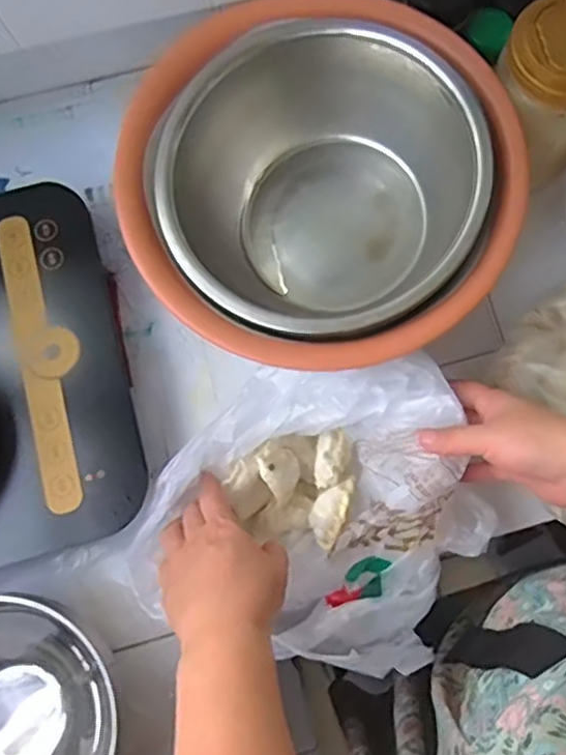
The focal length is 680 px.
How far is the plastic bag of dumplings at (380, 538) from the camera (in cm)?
50.3
